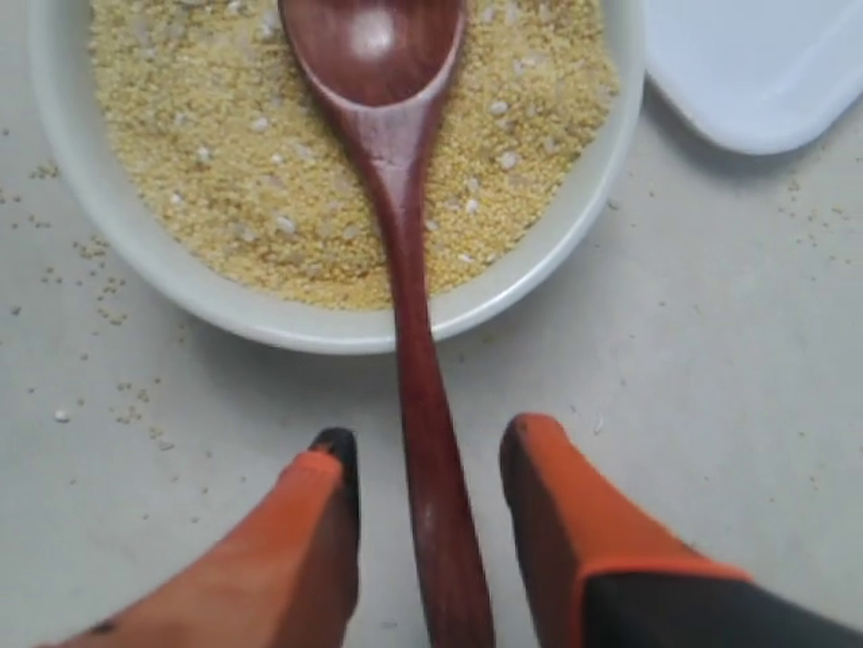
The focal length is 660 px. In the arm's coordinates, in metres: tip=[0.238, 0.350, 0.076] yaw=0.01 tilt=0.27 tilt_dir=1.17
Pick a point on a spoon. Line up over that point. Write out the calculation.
Spoon: pixel (375, 60)
Spot straight below the gripper: (432, 465)
Error right in the picture ≈ -0.011 m
Error up in the picture ≈ 0.083 m
Picture right, in the arm's axes = (cos(yaw), sin(yaw)) = (cos(0.01), sin(0.01)) = (1.000, 0.010)
Picture up, in the arm's axes = (-sin(yaw), cos(yaw)) = (-0.010, 1.000)
Move = error right * picture right + error up * picture up = -0.011 * (1.000, 0.010) + 0.083 * (-0.010, 1.000) = (-0.012, 0.083) m
Goal = tip + move = (0.238, 0.350) + (-0.012, 0.083) = (0.226, 0.433) m
Distance to move = sqrt((-0.012)^2 + 0.083^2) = 0.084 m
Lined up to begin with (within 0.02 m)? 0.084 >= 0.02, so no
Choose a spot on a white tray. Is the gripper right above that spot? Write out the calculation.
White tray: pixel (759, 73)
Spot straight below the gripper: (432, 465)
Error right in the picture ≈ 0.111 m
Error up in the picture ≈ 0.095 m
Picture right, in the arm's axes = (cos(yaw), sin(yaw)) = (cos(0.01), sin(0.01)) = (1.000, 0.010)
Picture up, in the arm's axes = (-sin(yaw), cos(yaw)) = (-0.010, 1.000)
Move = error right * picture right + error up * picture up = 0.111 * (1.000, 0.010) + 0.095 * (-0.010, 1.000) = (0.110, 0.096) m
Goal = tip + move = (0.238, 0.350) + (0.110, 0.096) = (0.348, 0.446) m
Distance to move = sqrt(0.110^2 + 0.096^2) = 0.146 m
Lined up (within 0.02 m)? 0.146 >= 0.02, so no
